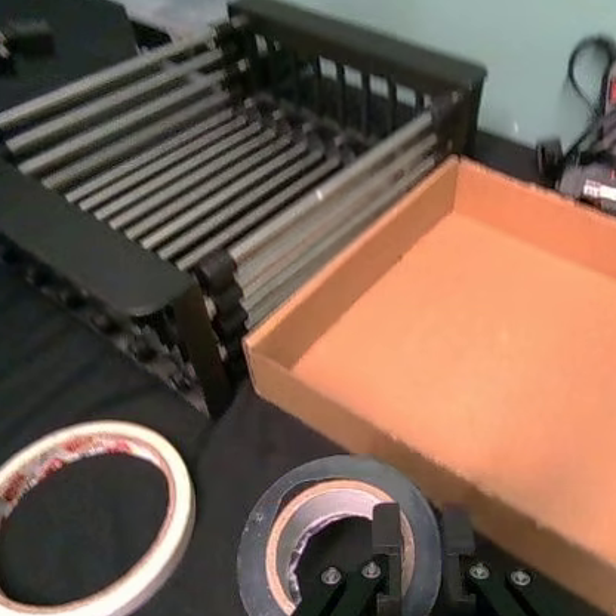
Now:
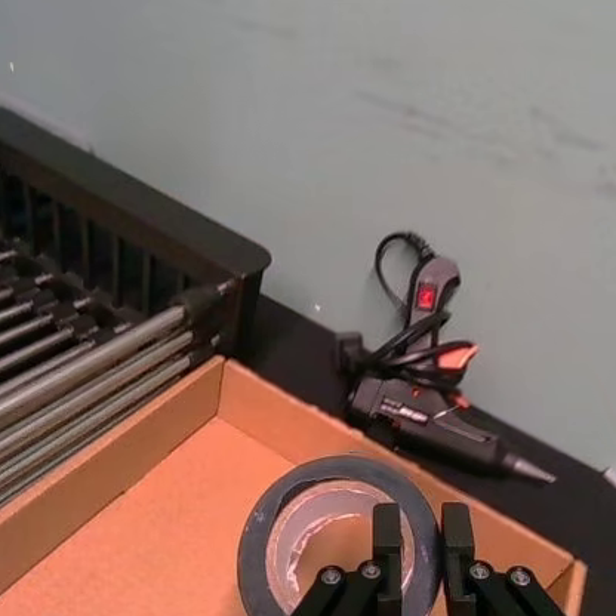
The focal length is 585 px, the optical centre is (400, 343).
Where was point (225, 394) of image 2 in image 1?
[459, 189]
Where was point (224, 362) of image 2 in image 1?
[458, 160]
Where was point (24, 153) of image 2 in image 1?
[288, 24]
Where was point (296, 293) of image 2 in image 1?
[499, 117]
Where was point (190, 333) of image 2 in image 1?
[433, 135]
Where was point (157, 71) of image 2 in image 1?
out of view
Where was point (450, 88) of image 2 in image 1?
out of view
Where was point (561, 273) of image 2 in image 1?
out of view
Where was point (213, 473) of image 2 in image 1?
[458, 247]
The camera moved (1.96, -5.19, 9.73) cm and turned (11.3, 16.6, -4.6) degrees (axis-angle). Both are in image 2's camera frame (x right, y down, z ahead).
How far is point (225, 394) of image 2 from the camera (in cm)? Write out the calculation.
Match in image 1: (459, 189)
Lens distortion: small
With the camera's turn undone = (459, 189) rotated by (-11.3, -16.6, 4.6) degrees = (296, 306)
Disparity in y = 306 - 394 = -88 px
Pixels from centre = 306 - 343 = -37 px
Depth = (focal length * move down - pixels from centre * move ahead) / disparity = (585 * (-5.19) - (-37) * 9.73) / (-88) = (-3036.15 - (-360.01)) / (-88) = -2676.14 / (-88) = 30.4 cm
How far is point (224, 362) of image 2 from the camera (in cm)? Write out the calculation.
Match in image 1: (458, 160)
Lens distortion: small
With the camera's turn undone = (458, 160) rotated by (-11.3, -16.6, 4.6) degrees = (297, 278)
Disparity in y = 278 - 362 = -84 px
Pixels from centre = 278 - 343 = -65 px
Depth = (focal length * move down - pixels from centre * move ahead) / disparity = (585 * (-5.19) - (-65) * 9.73) / (-84) = (-3036.15 - (-632.45)) / (-84) = -2403.7 / (-84) = 28.6 cm
